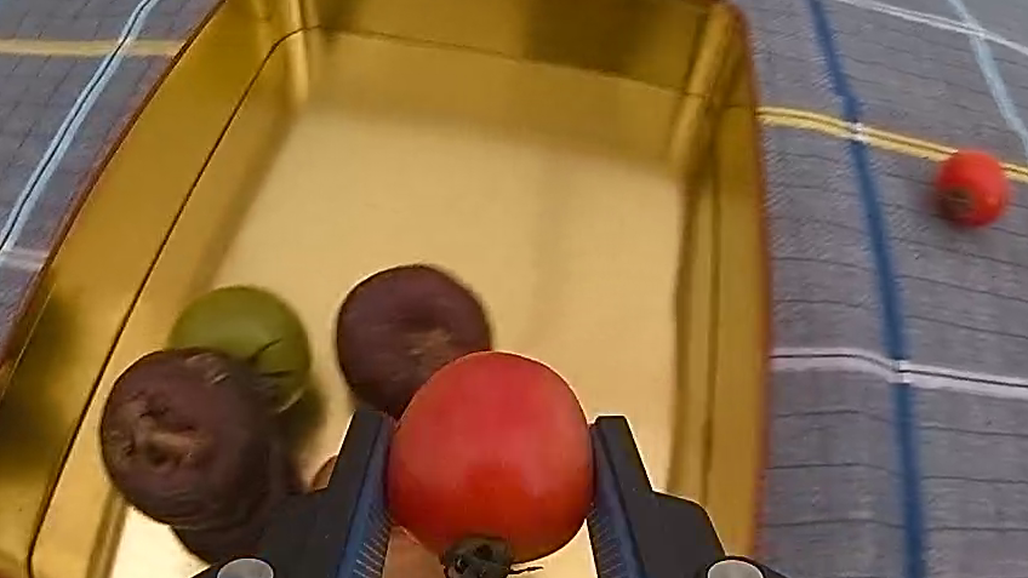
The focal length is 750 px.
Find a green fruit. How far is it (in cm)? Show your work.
Location: (247, 337)
Edge pixels: (189, 304), (309, 370)
Apparent span = √((309 − 189)² + (370 − 304)²) = 137 px
Real span ≈ 3.5 cm
Distance = focal length × real span / apparent span = 750 × 3.5 / 137 = 19.2 cm
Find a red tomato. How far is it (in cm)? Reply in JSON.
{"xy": [490, 470], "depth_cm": 9.8}
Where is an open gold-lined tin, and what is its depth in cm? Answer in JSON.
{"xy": [738, 101], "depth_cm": 23.0}
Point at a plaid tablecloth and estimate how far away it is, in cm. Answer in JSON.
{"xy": [908, 488], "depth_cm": 19.1}
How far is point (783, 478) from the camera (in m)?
0.194
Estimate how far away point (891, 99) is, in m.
0.295
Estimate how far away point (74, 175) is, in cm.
24.7
